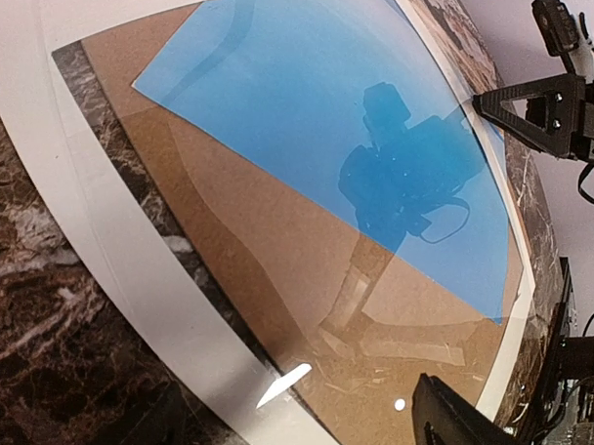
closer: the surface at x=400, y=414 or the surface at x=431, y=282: The surface at x=400, y=414.
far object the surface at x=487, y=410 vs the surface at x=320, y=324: The surface at x=487, y=410.
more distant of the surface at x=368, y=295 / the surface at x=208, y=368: The surface at x=368, y=295.
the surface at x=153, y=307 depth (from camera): 3.8 inches.
